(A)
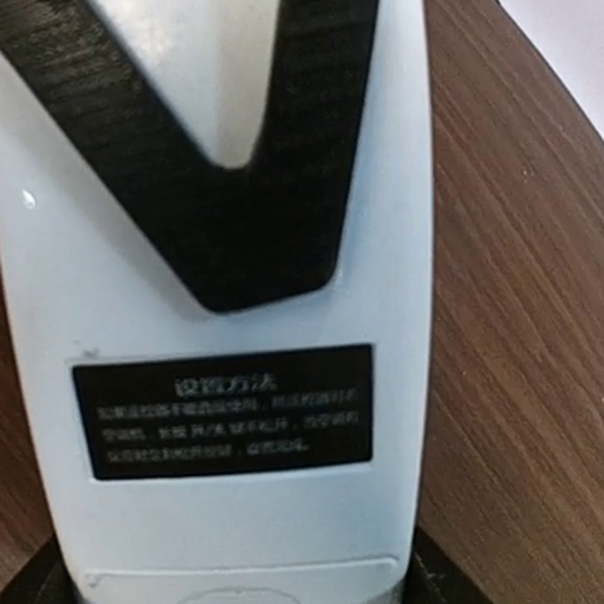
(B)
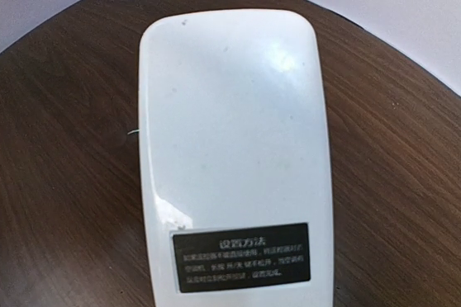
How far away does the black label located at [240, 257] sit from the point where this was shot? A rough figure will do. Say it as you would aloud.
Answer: Seventy-three millimetres
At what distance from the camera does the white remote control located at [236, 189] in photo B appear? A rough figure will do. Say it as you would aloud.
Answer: Seventy-two millimetres
